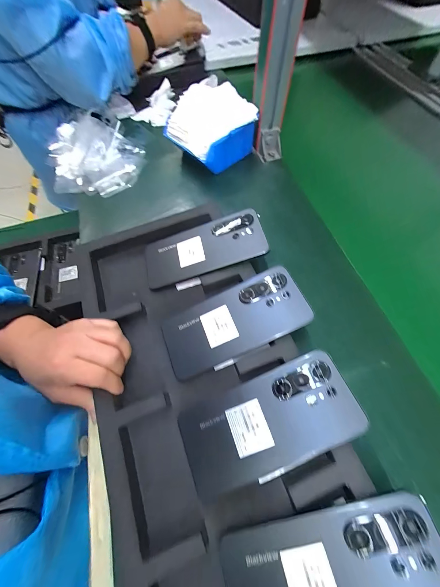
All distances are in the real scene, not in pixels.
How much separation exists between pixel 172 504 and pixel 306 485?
12.6cm

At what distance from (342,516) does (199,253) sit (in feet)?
0.975

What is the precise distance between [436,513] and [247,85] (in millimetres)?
968

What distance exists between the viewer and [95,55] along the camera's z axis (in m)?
0.437

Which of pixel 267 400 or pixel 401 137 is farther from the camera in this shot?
pixel 401 137

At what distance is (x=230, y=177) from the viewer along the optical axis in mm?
423

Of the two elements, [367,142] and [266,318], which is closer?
[266,318]

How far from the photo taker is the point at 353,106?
2.887ft

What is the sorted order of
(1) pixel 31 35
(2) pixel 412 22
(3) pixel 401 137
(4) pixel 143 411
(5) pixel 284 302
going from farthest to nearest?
(3) pixel 401 137
(2) pixel 412 22
(1) pixel 31 35
(5) pixel 284 302
(4) pixel 143 411

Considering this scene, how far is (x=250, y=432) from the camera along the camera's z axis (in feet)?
0.719

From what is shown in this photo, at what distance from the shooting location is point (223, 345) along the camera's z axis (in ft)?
0.841

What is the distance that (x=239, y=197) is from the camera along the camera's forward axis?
439 millimetres

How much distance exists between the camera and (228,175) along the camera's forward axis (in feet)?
1.388

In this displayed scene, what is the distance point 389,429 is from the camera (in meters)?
0.241

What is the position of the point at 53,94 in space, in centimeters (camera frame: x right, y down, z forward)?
(-42.1, -50.1, 57.3)

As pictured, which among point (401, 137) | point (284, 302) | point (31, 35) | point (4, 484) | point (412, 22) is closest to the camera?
point (4, 484)

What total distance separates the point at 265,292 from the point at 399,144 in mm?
1203

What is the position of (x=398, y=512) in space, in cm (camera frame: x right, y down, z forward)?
(14.0, 17.2, 17.8)

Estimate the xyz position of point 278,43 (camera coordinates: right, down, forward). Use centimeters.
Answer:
(8.0, -34.3, 31.1)

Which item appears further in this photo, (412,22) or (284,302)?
(412,22)

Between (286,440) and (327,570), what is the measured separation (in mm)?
87

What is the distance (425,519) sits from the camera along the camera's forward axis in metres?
0.173

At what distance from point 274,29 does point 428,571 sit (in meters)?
0.568
